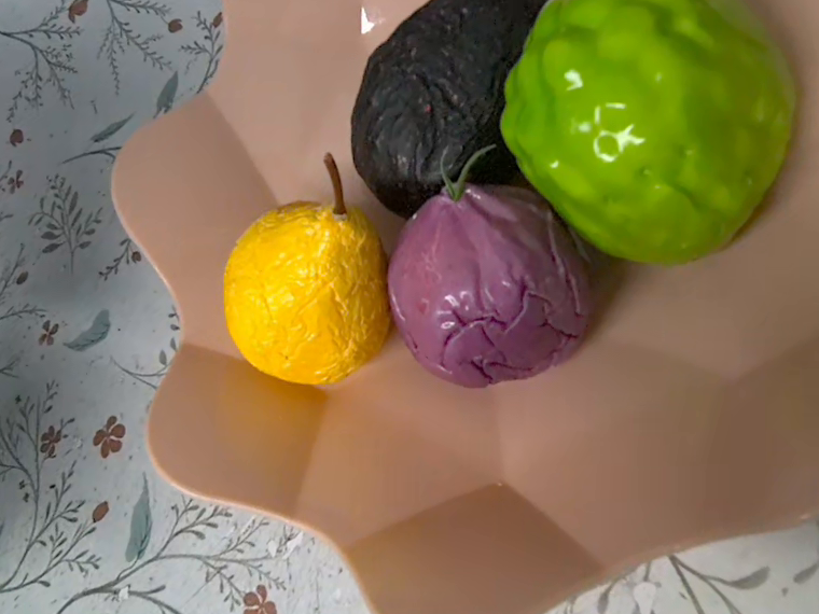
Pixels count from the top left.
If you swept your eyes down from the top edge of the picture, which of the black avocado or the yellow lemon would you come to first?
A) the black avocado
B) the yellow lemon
A
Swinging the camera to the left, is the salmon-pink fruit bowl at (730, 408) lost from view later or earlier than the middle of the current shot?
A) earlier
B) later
A
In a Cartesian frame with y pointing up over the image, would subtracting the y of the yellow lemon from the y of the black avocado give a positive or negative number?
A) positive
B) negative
A
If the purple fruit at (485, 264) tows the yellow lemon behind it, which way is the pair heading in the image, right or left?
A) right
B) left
A
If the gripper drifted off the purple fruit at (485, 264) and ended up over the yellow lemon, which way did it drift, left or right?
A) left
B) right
A
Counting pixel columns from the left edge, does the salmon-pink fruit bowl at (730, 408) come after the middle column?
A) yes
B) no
A
